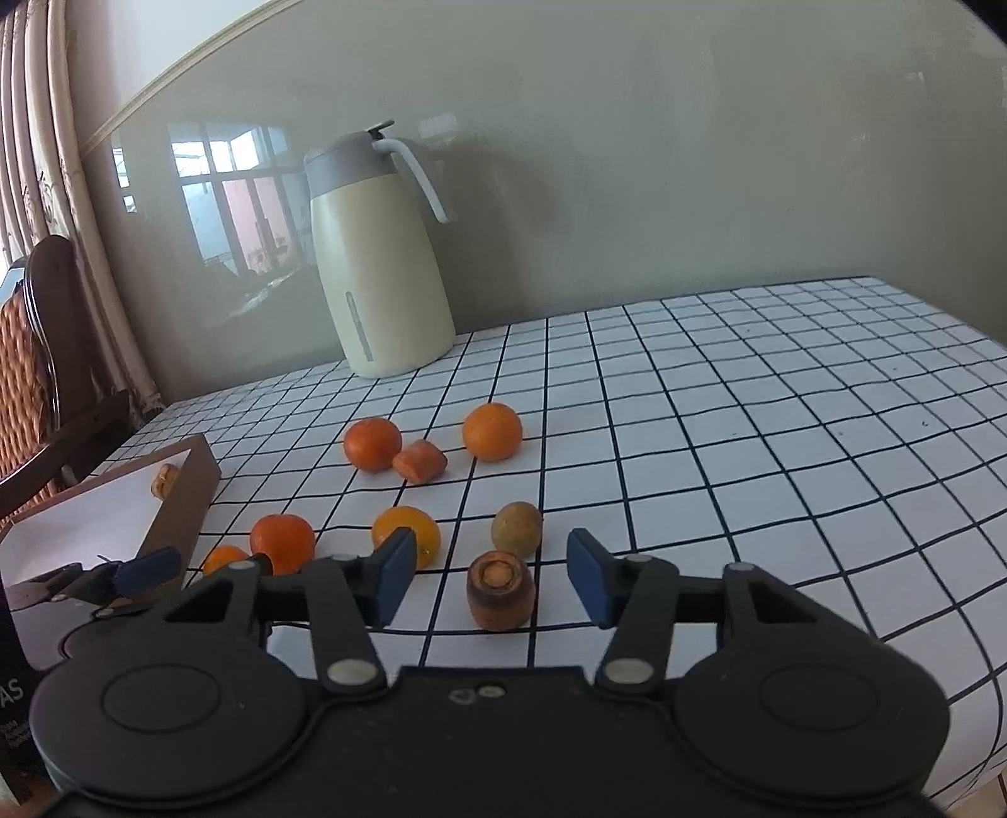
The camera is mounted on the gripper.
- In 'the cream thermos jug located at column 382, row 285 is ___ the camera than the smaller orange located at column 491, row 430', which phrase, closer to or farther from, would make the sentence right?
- farther from
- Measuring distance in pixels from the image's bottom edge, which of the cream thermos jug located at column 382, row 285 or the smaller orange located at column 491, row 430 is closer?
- the smaller orange
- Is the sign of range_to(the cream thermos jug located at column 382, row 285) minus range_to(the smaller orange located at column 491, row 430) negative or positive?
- positive
